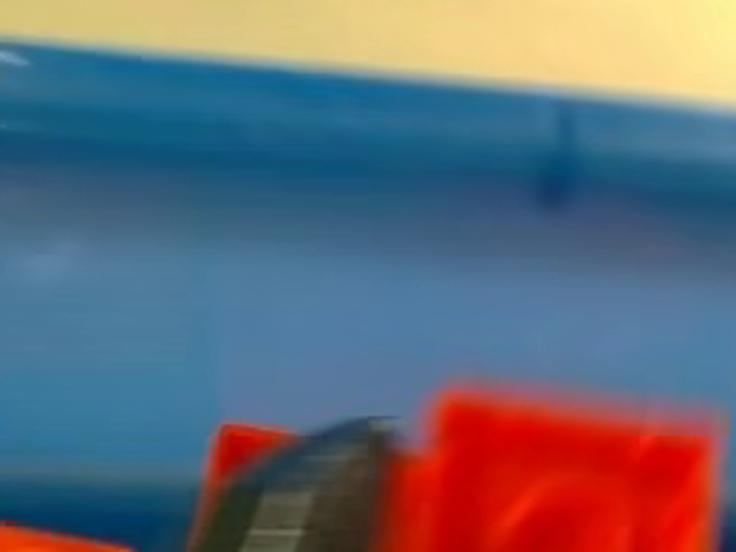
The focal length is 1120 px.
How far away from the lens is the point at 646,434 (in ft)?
0.37

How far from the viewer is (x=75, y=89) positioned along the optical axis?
0.332ft

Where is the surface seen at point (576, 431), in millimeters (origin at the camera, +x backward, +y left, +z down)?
(-111, -21, 16)

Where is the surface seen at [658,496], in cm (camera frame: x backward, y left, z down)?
(-11.0, -2.9, 2.2)

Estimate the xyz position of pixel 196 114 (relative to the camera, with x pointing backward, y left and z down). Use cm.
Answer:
(-10.0, 1.4, -1.3)

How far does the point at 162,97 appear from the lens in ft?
0.33

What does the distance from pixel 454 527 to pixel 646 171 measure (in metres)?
0.04

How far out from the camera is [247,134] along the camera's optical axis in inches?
3.95

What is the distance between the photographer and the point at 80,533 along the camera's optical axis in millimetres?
136

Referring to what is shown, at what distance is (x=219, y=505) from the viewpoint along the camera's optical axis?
0.08 m

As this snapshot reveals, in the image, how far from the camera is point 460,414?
110mm

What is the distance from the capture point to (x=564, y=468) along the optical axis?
0.360 feet

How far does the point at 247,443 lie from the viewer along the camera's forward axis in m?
0.12
